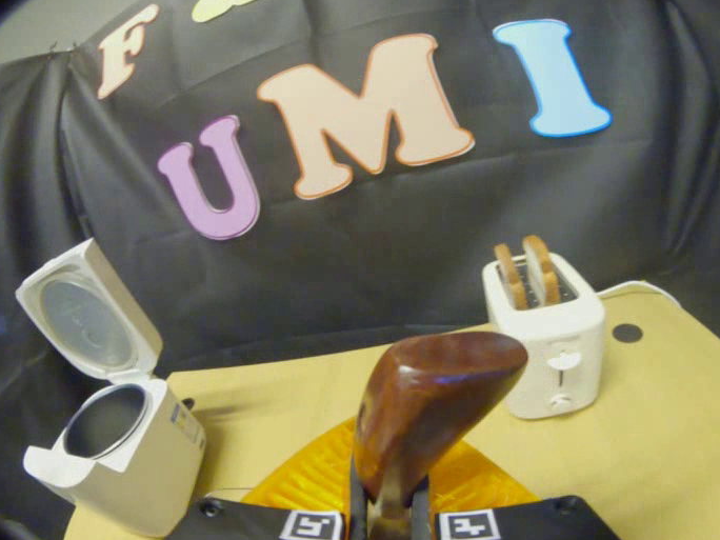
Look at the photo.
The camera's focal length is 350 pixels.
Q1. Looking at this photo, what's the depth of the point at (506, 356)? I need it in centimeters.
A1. The depth is 6.9 cm.

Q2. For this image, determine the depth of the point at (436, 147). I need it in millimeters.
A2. I'd estimate 613 mm.

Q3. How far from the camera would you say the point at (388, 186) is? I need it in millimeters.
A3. The depth is 665 mm.

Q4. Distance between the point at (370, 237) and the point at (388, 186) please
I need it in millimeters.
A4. Looks like 128 mm.

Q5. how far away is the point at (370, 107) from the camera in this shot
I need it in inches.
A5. The depth is 23.9 in.

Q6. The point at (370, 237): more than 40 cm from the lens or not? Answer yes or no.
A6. yes

